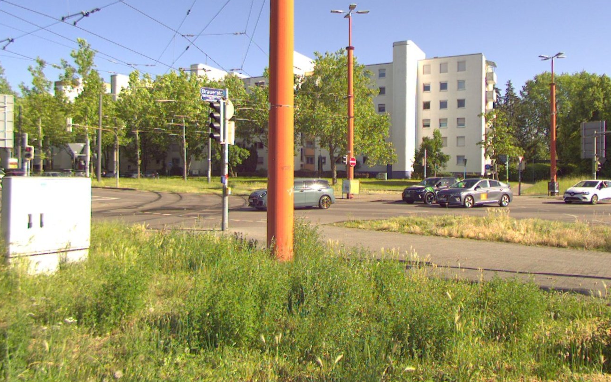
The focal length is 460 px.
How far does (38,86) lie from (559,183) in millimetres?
58763

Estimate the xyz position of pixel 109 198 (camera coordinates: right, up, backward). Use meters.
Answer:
(-11.66, -0.39, -27.59)

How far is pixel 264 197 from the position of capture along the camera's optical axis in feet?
25.2

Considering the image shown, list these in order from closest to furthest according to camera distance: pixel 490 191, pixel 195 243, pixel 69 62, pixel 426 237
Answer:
pixel 195 243
pixel 426 237
pixel 490 191
pixel 69 62

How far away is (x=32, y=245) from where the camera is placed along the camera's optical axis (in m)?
6.73

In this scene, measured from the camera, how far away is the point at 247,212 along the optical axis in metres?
18.5

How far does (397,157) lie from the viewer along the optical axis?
7067 centimetres

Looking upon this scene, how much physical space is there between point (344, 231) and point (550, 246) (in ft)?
15.3

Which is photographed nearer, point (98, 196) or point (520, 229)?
point (520, 229)

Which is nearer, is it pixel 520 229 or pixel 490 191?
pixel 520 229

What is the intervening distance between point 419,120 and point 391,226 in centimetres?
6335

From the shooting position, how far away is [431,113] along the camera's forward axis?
7208 cm

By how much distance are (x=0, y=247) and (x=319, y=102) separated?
152 feet

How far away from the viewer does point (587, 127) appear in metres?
41.4

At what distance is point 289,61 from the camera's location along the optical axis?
755 cm

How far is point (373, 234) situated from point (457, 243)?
2101 mm

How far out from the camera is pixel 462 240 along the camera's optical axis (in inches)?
406

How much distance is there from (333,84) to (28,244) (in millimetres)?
49322

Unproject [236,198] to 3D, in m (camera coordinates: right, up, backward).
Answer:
(-4.22, -0.40, -28.27)

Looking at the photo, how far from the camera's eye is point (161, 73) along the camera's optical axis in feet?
200

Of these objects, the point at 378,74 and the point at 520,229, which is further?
the point at 378,74

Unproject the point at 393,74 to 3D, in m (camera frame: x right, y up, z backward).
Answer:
(13.60, 17.35, -70.45)

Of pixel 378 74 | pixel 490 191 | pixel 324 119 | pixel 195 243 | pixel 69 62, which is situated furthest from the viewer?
pixel 378 74
